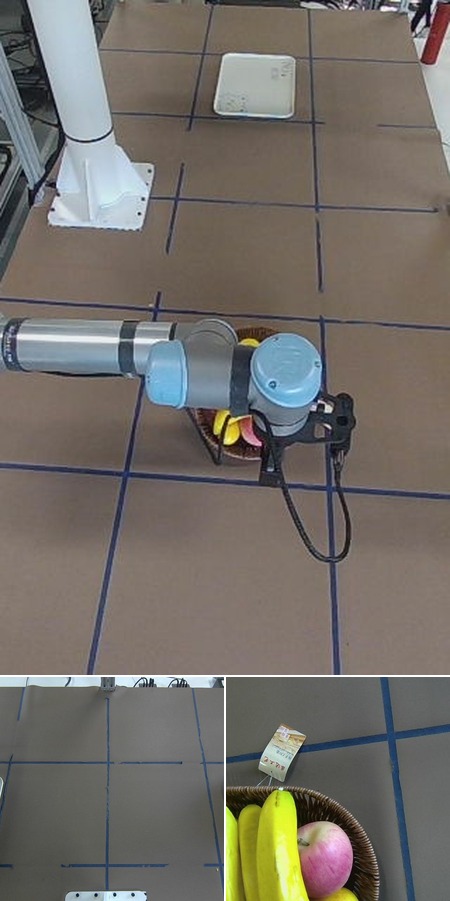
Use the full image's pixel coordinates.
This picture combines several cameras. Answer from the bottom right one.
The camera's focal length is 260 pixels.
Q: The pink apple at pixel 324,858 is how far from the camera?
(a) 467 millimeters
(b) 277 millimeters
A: b
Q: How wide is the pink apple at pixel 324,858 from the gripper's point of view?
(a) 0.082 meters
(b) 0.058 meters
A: b
